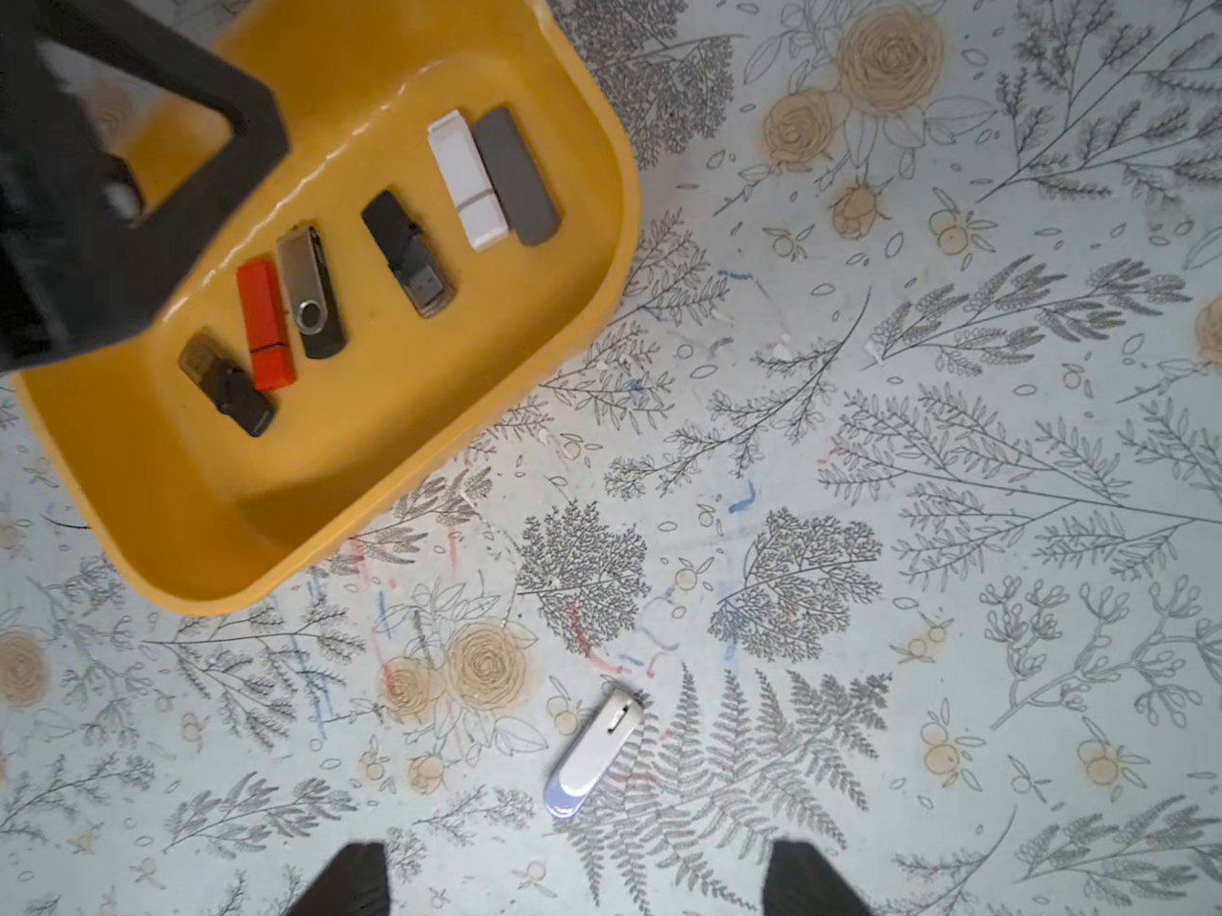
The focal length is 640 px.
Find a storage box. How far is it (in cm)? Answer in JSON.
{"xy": [184, 533], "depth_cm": 28.3}
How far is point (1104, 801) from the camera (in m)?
0.251
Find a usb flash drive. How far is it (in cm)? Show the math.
Pixel: (595, 753)
Opposite edges: (549, 812), (632, 695)
Span in pixels = sqrt((632 - 549)**2 + (812 - 695)**2) = 143 px
True span ~ 6.4 cm
Depth = focal length * true span / span in pixels = 640 * 6.4 / 143 = 28.6 cm
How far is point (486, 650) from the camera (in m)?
0.296
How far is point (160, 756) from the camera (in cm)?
32.9
